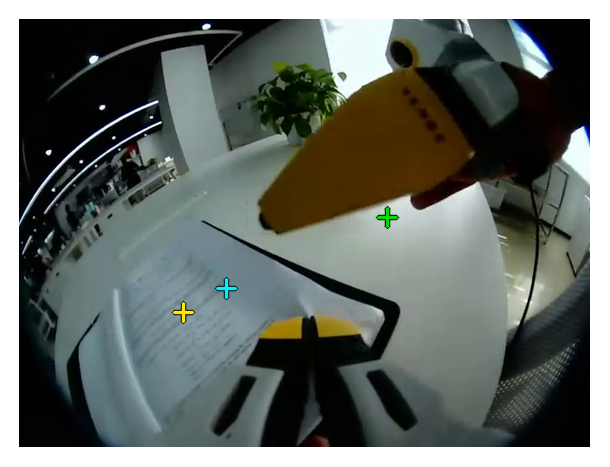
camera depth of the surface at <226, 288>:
15.2 cm
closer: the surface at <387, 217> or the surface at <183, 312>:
the surface at <183, 312>
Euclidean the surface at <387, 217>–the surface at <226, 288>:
18.9 cm
